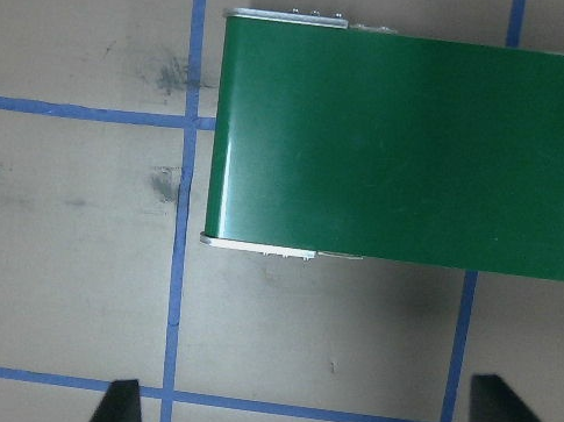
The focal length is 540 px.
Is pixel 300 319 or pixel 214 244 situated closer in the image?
pixel 214 244

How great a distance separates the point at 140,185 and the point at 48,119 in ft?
0.30

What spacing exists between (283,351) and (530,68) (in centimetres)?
28.8

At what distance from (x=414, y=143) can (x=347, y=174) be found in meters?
0.05

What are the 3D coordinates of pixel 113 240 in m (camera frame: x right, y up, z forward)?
(-0.141, -0.024, 0.446)

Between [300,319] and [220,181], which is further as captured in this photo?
[300,319]

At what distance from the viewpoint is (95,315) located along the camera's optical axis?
1.504 ft

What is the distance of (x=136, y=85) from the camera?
0.42m

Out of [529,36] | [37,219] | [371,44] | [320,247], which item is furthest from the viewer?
[37,219]

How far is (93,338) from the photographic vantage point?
18.21 inches

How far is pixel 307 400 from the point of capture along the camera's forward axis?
469mm

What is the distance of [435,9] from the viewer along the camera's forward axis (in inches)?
16.08

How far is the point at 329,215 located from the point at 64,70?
0.798 ft

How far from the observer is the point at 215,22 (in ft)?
1.35

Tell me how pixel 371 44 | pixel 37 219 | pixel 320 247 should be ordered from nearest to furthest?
pixel 371 44, pixel 320 247, pixel 37 219

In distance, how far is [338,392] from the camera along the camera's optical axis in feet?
1.53

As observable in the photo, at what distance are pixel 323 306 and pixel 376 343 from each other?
0.178 feet

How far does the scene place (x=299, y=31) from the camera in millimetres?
345

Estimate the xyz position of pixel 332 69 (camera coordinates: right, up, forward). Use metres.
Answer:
(0.033, 0.093, 0.350)

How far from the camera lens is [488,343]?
0.46m

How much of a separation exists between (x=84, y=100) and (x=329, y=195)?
0.22m

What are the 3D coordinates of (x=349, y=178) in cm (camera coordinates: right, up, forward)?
(4.5, 2.2, 36.2)

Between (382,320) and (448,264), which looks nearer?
(448,264)
